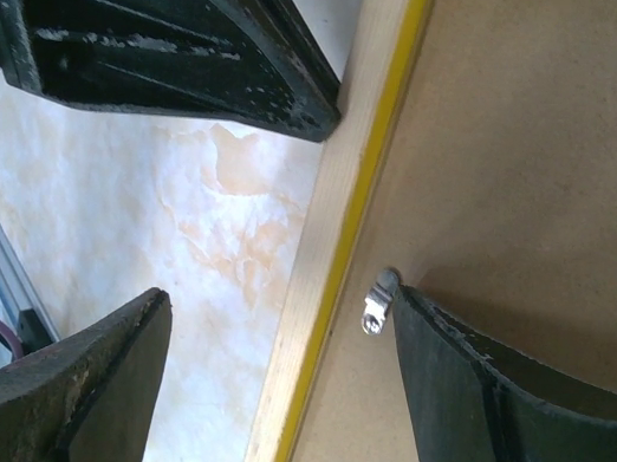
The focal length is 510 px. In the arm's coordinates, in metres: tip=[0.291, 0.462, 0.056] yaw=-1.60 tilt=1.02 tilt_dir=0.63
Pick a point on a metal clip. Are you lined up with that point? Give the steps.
Metal clip: at (388, 281)
Spot straight below the gripper: (323, 286)
Offset right in the picture ≈ 0.019 m
Offset up in the picture ≈ 0.004 m
Picture right, in the arm's axes = (cos(yaw), sin(yaw)) = (cos(-1.60), sin(-1.60)) = (-0.029, -1.000)
Picture up, in the arm's axes = (-sin(yaw), cos(yaw)) = (1.000, -0.029)
Move = offset right * picture right + offset up * picture up = 0.019 * (-0.029, -1.000) + 0.004 * (1.000, -0.029) = (0.003, -0.019) m
Goal = tip + move = (0.291, 0.462) + (0.003, -0.019) = (0.294, 0.443) m
Length of the move = sqrt(0.003^2 + (-0.019)^2) = 0.019 m
Lined up (within 0.02 m)? 0.019 < 0.02, so yes
